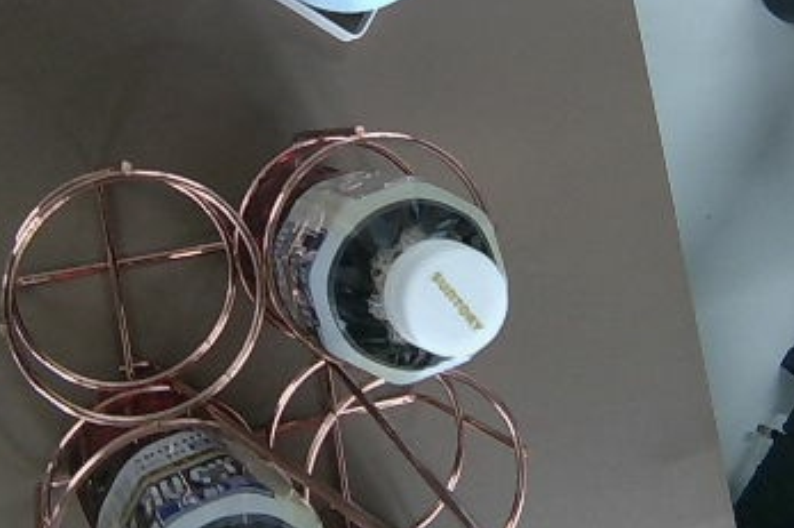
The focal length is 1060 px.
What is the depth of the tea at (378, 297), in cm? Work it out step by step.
Real size: about 5.7 cm
Edges: (348, 359), (434, 187)
Size in the image = sqrt((434 - 348)^2 + (359 - 187)^2) = 192 px
Depth = focal length * real size / size in the image = 1060 * 5.7 / 192 = 31.5 cm
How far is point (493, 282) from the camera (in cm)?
28.4
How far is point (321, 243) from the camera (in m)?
0.322
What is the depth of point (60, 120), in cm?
46.1
